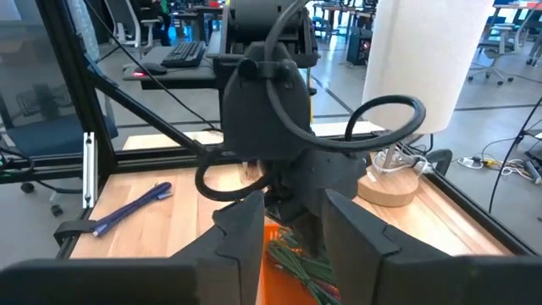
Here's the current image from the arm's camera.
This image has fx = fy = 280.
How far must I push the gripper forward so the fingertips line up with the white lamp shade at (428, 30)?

Around 32.9 centimetres to go.

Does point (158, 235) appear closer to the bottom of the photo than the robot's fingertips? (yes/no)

Yes.

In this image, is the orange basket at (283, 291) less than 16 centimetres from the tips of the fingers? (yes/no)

no

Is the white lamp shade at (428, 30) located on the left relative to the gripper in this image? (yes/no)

no

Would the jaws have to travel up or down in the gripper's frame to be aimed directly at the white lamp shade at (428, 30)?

It's up.

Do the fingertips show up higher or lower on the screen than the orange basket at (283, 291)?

In the image, the fingertips appear higher than the orange basket at (283, 291).

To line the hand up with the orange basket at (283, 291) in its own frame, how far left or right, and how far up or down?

The gripper should go 0.9 centimetres to the right and 26.1 centimetres down.

